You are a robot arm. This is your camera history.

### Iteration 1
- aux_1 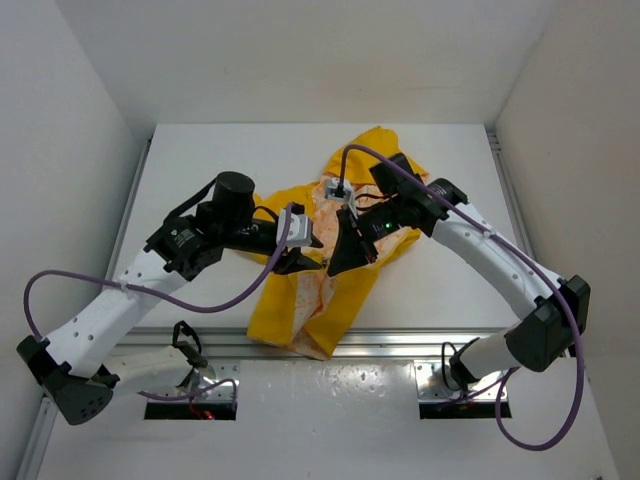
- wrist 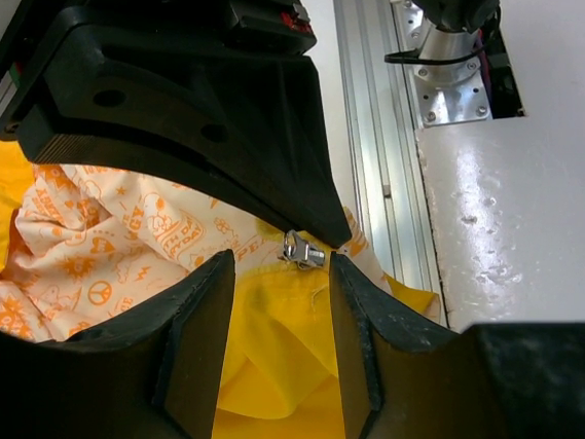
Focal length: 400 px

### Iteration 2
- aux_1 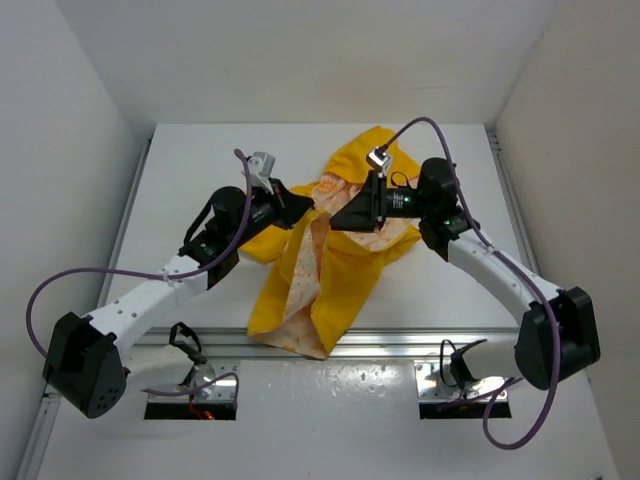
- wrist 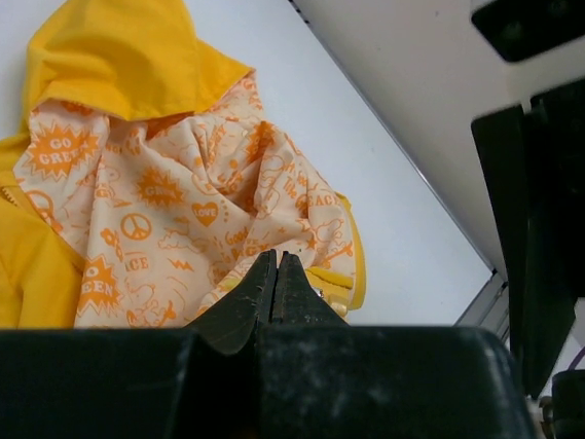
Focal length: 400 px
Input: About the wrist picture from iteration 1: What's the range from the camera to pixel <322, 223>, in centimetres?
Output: 16.6 centimetres
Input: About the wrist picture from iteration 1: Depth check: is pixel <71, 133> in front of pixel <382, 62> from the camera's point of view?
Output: yes
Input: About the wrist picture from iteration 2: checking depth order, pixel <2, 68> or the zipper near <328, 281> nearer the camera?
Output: the zipper near <328, 281>
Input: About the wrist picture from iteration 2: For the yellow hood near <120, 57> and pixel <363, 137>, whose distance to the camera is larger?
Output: pixel <363, 137>
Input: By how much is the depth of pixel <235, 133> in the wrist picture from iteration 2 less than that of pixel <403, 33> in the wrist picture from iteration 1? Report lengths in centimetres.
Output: 10.9 centimetres
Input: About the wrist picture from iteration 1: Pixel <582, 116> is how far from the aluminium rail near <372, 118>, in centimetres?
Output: 24.3 centimetres
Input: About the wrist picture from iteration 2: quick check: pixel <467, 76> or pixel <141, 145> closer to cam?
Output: pixel <141, 145>
